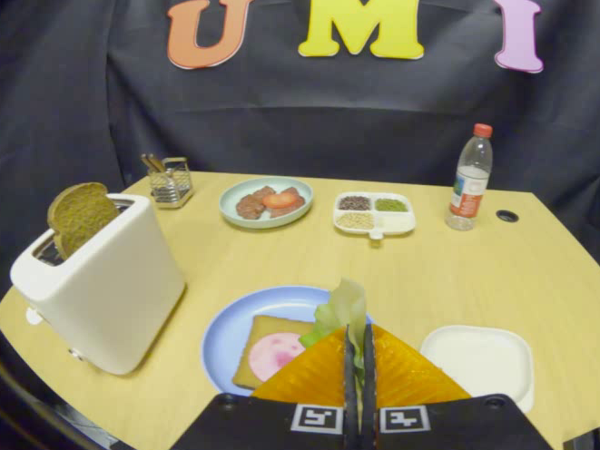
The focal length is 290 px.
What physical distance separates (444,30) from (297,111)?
0.51 meters

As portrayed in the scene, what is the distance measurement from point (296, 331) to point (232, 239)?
297 mm

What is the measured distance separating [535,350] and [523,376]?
0.06m

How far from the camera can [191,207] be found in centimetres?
68.7

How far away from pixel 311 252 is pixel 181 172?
1.345 ft

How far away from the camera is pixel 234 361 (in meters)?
0.29

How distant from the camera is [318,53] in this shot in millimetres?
685

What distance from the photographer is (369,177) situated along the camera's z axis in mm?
859

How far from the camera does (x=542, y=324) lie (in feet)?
0.93

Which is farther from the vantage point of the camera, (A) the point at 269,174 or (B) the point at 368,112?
(A) the point at 269,174

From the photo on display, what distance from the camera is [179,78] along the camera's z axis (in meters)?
0.77

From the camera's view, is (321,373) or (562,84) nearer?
(321,373)

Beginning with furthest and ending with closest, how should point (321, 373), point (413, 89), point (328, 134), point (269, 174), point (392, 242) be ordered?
point (269, 174)
point (328, 134)
point (413, 89)
point (392, 242)
point (321, 373)

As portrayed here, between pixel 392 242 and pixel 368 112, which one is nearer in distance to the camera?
pixel 392 242

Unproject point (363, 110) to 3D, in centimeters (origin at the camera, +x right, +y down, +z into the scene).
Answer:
(16.6, -36.9, 74.8)

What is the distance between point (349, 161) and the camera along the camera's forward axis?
0.84 metres

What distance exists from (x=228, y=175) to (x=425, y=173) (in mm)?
601

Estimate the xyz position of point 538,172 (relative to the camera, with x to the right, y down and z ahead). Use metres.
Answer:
(0.768, -0.188, 0.705)

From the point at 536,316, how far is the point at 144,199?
569 millimetres

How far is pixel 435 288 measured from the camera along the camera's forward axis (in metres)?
0.40

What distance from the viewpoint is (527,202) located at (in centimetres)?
59.5

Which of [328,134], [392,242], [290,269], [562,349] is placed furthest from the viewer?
[328,134]

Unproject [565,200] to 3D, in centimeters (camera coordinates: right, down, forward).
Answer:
(91.3, -8.2, 70.7)
